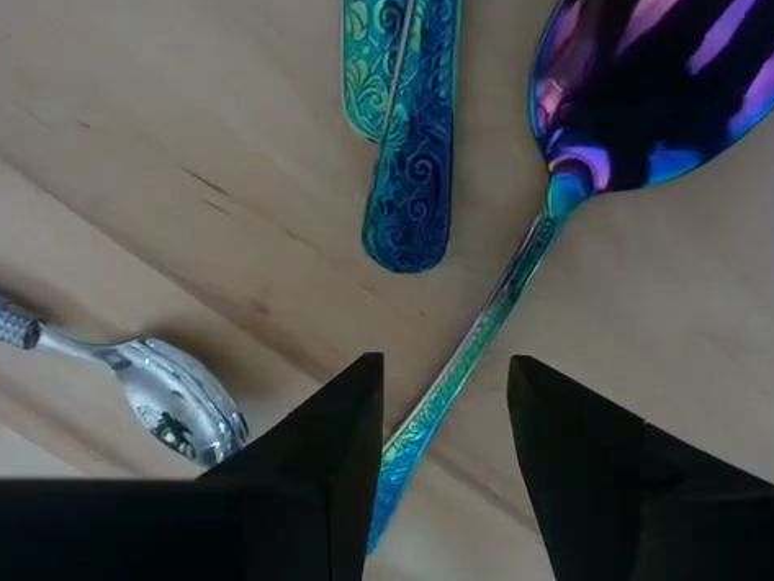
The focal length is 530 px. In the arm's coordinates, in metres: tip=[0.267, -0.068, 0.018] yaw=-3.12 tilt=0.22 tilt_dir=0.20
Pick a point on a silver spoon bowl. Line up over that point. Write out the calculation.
Silver spoon bowl: at (175, 401)
Where the gripper would land: (472, 321)
Offset right in the image ≈ -0.078 m
Offset up in the image ≈ -0.022 m
Image right, in the arm's axes = (cos(yaw), sin(yaw)) = (cos(-3.12), sin(-3.12)) = (-1.000, -0.022)
Image up, in the arm's axes = (-sin(yaw), cos(yaw)) = (0.022, -1.000)
Move = offset right * image right + offset up * image up = -0.078 * (-1.000, -0.022) + (-0.022) * (0.022, -1.000) = (0.078, 0.024) m
New position = tip + move = (0.267, -0.068) + (0.078, 0.024) = (0.345, -0.044) m
Distance to move = sqrt(0.078^2 + 0.024^2) = 0.082 m
Lined up before the move (within 0.02 m)? 0.082 >= 0.02, so no
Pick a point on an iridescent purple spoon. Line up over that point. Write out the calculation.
Iridescent purple spoon: at (625, 139)
Where the gripper would land: (472, 321)
Offset right in the image ≈ 0.029 m
Offset up in the image ≈ 0.048 m
Image right, in the arm's axes = (cos(yaw), sin(yaw)) = (cos(-3.12), sin(-3.12)) = (-1.000, -0.022)
Image up, in the arm's axes = (-sin(yaw), cos(yaw)) = (0.022, -1.000)
Move = offset right * image right + offset up * image up = 0.029 * (-1.000, -0.022) + 0.048 * (0.022, -1.000) = (-0.028, -0.049) m
New position = tip + move = (0.267, -0.068) + (-0.028, -0.049) = (0.239, -0.117) m
Distance to move = sqrt((-0.028)^2 + (-0.049)^2) = 0.056 m
Lined up before the move (within 0.02 m)? 0.056 >= 0.02, so no
